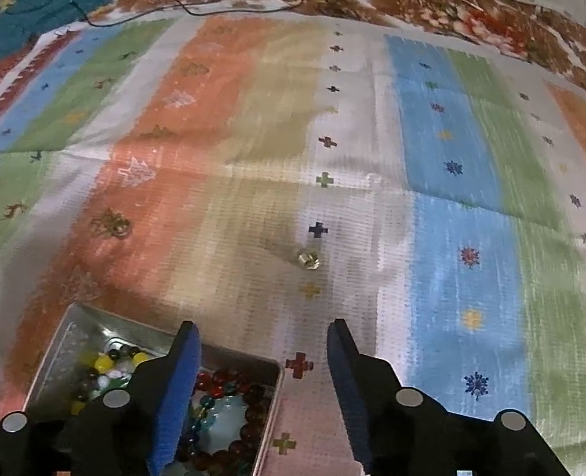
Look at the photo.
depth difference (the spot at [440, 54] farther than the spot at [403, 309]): 25.6 centimeters
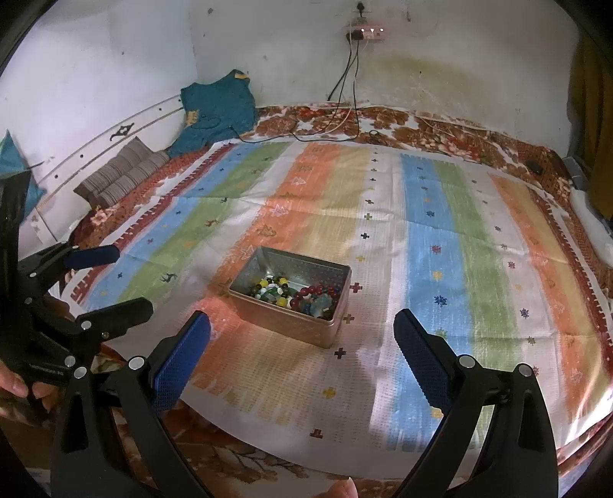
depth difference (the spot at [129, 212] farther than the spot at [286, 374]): 31.2 centimeters
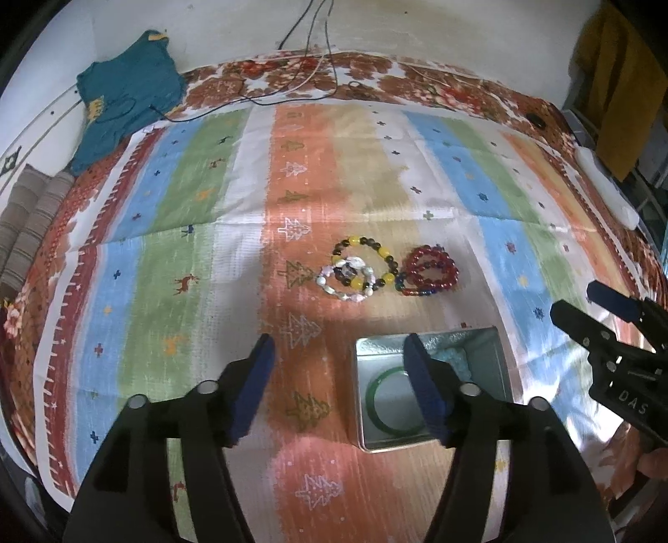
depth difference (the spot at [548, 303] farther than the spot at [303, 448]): 10.9 centimeters
